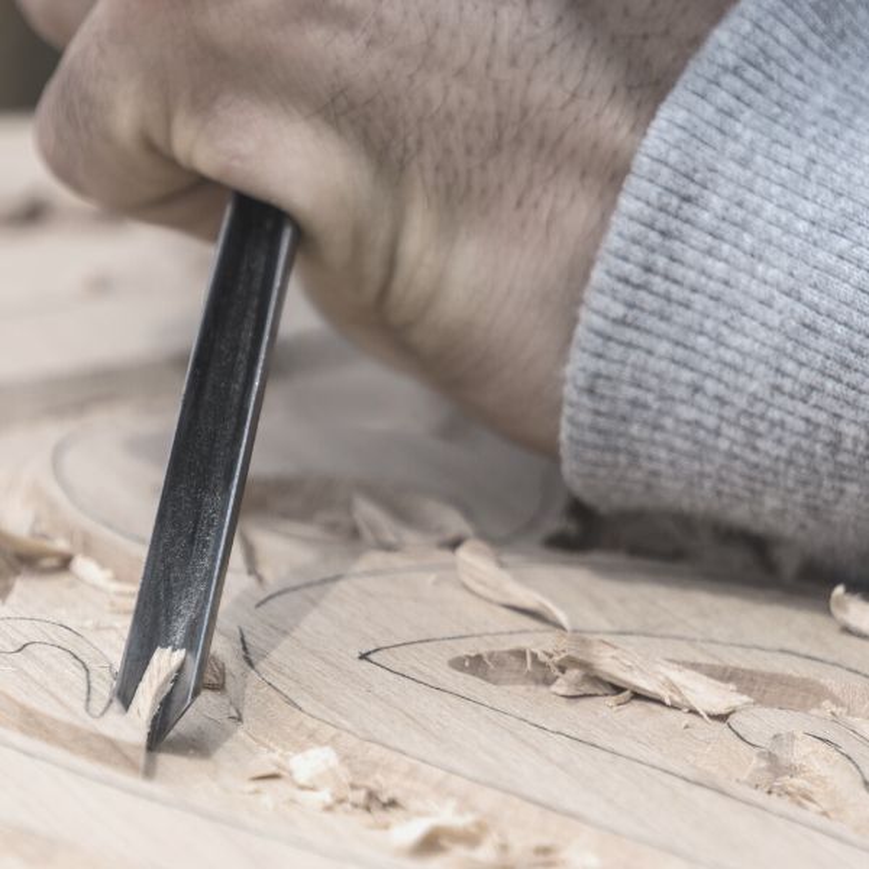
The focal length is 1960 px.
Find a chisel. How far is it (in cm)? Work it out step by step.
Pixel: (210, 458)
Edge pixels: (149, 749), (267, 206)
Span in pixels = √((267 − 149)² + (749 − 206)²) = 556 px
Physical span ≈ 8.5 cm
Distance from the camera = focal length × physical span ÷ span in pixels = 1960 × 8.5 ÷ 556 = 30.0 cm
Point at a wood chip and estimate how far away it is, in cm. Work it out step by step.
Pixel: (649, 677)
Edge pixels: (558, 646), (749, 704)
Span in pixels = √((749 − 558)² + (704 − 646)²) = 200 px
Physical span ≈ 3.0 cm
Distance from the camera = focal length × physical span ÷ span in pixels = 1960 × 3.0 ÷ 200 = 29.4 cm
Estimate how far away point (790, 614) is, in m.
0.324
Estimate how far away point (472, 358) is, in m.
0.355
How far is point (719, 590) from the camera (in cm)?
33.4
